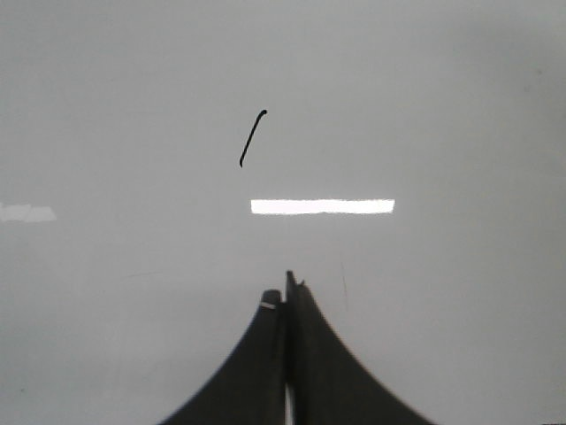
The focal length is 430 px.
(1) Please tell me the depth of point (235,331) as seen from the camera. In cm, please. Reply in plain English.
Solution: The depth is 36.2 centimetres.
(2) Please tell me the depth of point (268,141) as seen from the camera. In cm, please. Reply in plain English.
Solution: The depth is 37.8 centimetres.
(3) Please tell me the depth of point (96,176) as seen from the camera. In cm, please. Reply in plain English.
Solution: The depth is 37.6 centimetres.
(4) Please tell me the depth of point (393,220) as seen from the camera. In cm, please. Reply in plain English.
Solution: The depth is 37.0 centimetres.
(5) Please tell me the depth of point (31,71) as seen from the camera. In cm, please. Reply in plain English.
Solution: The depth is 38.6 centimetres.
